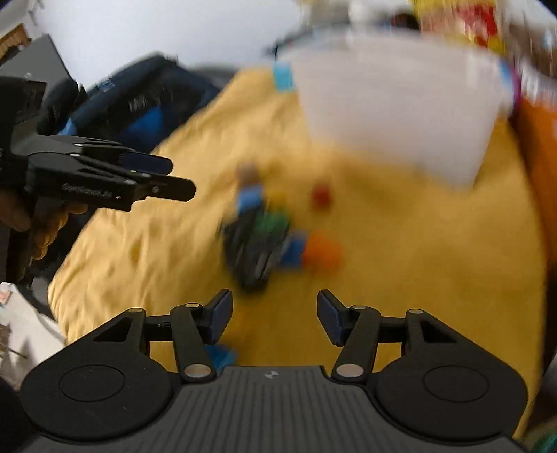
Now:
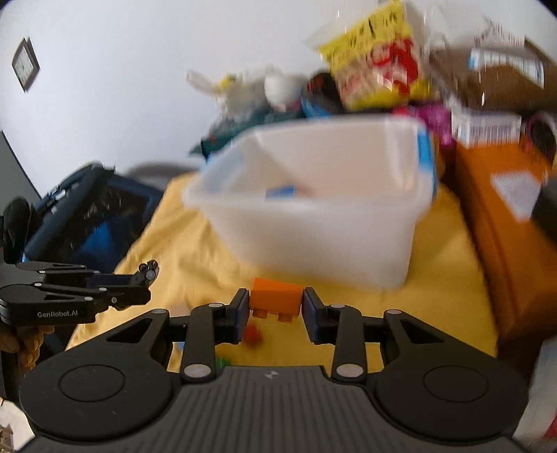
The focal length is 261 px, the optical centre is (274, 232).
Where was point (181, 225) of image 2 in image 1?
[249, 106]
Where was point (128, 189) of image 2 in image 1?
[186, 81]
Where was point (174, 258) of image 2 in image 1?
[240, 129]
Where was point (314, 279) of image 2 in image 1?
[388, 163]
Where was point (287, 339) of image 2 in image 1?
[360, 208]
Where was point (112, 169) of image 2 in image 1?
[175, 60]
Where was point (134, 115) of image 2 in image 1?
[203, 17]
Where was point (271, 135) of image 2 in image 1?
[362, 37]
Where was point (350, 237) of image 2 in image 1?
[441, 116]
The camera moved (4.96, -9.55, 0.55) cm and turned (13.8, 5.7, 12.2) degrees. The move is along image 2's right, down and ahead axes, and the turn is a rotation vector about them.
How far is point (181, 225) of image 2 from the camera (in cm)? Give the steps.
In image 1: (249, 106)
Lens distortion: too large to triangulate
Estimated depth ≈ 50.5 cm
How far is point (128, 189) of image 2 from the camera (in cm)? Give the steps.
In image 1: (186, 81)
Lens distortion: too large to triangulate
Estimated depth ≈ 78.7 cm
